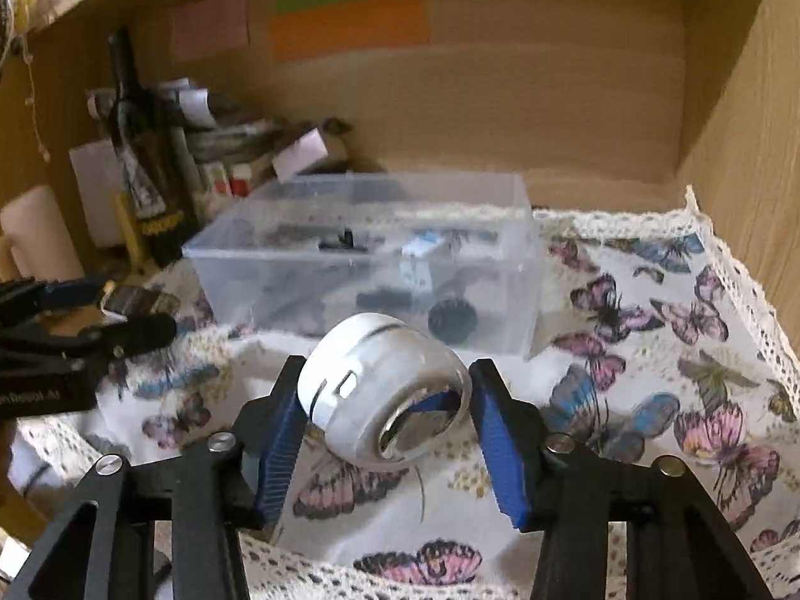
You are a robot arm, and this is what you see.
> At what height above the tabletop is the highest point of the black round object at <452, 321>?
It reaches 3.9 centimetres.
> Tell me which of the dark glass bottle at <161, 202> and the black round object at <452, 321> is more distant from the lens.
The dark glass bottle is the more distant one.
